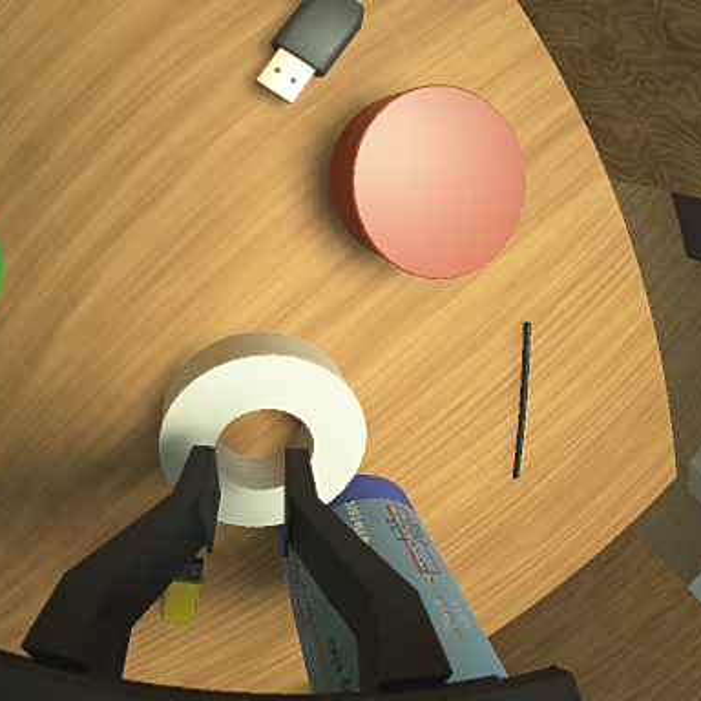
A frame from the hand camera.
<question>Lateral shift needed to align the end effector with the driver bit, in inches? Tell me briefly.</question>
<answer>Around 4.2 in to the right.</answer>
<question>L/R offset to the surface at (513, 123) from the tips, in inches? Tell me briefly.</question>
<answer>From here, 3.5 in to the right.</answer>
<question>What is the distance that the fingertips are from the cylinder, in inches? Tell me briefly.</question>
<answer>My estimate: 3.6 in.</answer>
<question>i need the depth for the roll of tape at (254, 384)
I need it in inches. Answer in a sentence.</question>
<answer>I'd say 5.2 in.</answer>
<question>what depth is the plug at
I need it in inches. Tell me briefly.</question>
<answer>Somewhere near 4.2 in.</answer>
<question>Tell me whether the USB stick is left or right of the end effector. Tell me briefly.</question>
<answer>Left, no doubt.</answer>
<question>How far is the driver bit from me, looking through this camera, in inches? Tell me briefly.</question>
<answer>Roughly 7.0 in from the viewpoint.</answer>
